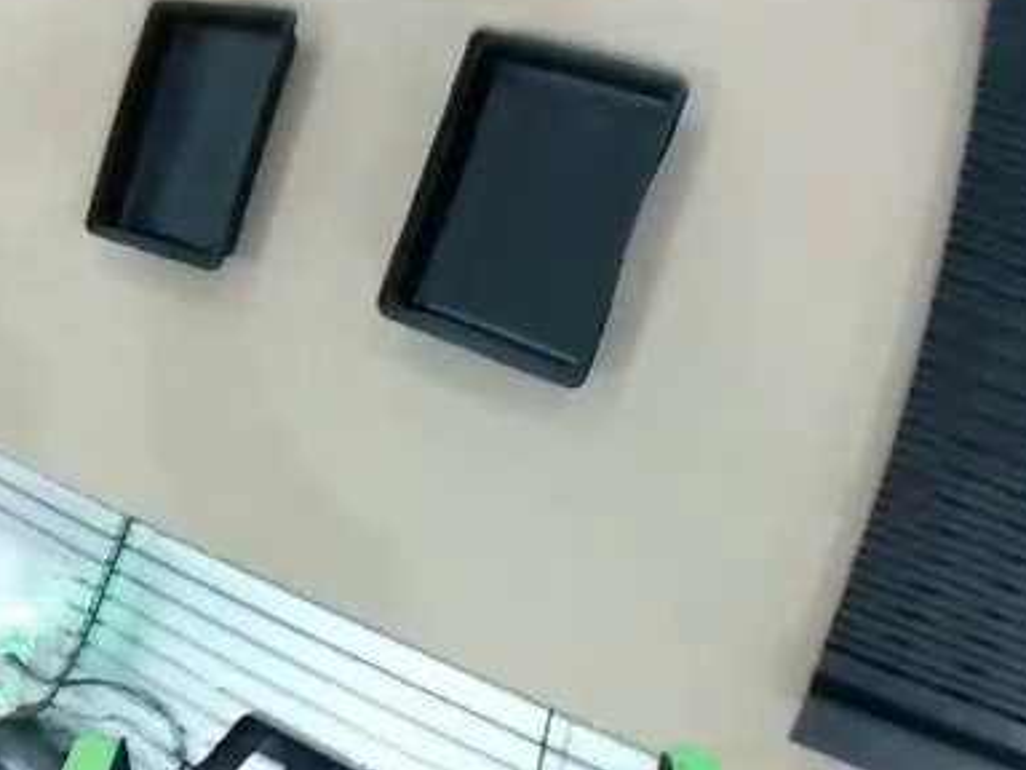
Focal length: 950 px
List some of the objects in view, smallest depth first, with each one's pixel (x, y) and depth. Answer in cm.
- black plastic tray: [541, 164]; 55.0 cm
- black plastic tray: [204, 84]; 66.2 cm

